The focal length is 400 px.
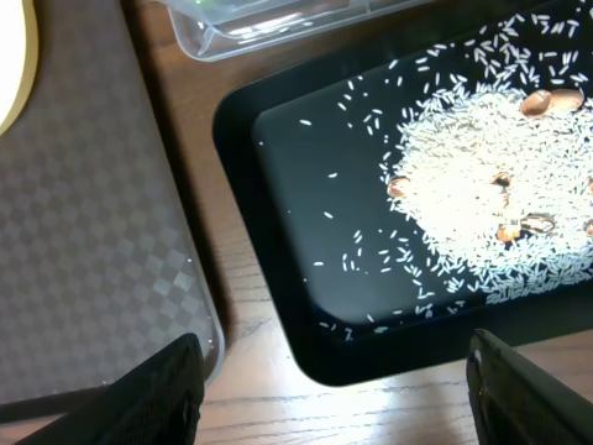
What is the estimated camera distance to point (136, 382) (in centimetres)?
7.5

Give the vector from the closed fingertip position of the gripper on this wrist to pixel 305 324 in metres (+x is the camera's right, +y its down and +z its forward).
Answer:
(-0.001, 0.033, 0.173)

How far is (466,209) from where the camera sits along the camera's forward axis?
24.2cm

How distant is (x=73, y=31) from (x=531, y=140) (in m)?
0.306

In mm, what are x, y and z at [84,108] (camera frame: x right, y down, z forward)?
(-147, -80, 290)

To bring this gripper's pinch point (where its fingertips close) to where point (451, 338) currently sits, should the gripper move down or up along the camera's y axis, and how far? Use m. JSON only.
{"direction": "down", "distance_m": 0.038}

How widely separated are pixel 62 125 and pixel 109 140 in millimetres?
38

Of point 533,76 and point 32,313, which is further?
point 32,313

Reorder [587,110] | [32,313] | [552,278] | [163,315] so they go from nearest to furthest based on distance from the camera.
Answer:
1. [587,110]
2. [552,278]
3. [163,315]
4. [32,313]

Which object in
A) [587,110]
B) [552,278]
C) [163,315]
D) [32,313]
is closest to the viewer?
[587,110]

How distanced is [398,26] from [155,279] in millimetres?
238

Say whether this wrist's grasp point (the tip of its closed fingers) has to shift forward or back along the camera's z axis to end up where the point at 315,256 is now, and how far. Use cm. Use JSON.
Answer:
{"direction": "forward", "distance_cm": 17.6}

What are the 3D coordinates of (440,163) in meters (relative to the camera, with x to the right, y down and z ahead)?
(0.089, -0.036, 0.241)

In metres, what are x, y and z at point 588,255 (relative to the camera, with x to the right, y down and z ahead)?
(0.180, 0.020, 0.232)

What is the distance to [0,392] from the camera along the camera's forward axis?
1.166 ft

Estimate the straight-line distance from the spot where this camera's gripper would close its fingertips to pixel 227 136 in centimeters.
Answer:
17.6

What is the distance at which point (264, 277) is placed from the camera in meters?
0.237

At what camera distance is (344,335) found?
27.7 centimetres

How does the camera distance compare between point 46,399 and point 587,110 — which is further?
point 46,399

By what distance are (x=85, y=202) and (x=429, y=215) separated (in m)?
0.244

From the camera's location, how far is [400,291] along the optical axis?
26.2cm

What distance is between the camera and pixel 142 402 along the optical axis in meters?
0.073

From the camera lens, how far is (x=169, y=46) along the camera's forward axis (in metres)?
0.270

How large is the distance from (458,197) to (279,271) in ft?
0.397

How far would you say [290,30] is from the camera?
24.8 centimetres

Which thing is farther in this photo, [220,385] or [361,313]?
[220,385]

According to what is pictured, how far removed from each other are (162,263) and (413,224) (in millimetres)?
180
